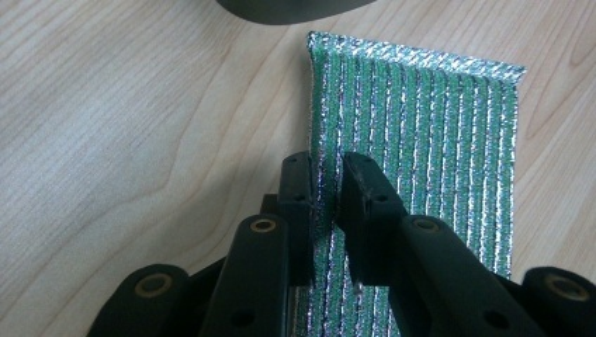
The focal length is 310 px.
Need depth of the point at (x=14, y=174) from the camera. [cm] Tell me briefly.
Looks like 10.3cm.
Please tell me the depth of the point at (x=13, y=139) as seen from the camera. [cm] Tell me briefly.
Roughly 10.3cm.
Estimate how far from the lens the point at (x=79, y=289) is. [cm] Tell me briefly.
About 10.5cm.
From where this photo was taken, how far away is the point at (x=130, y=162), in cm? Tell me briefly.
Maybe 11.1cm.
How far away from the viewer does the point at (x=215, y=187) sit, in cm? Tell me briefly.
11.7cm from the camera.
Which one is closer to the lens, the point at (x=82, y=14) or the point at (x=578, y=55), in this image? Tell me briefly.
The point at (x=82, y=14), I think.
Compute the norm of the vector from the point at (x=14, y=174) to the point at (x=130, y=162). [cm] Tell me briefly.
They're about 3.6cm apart.
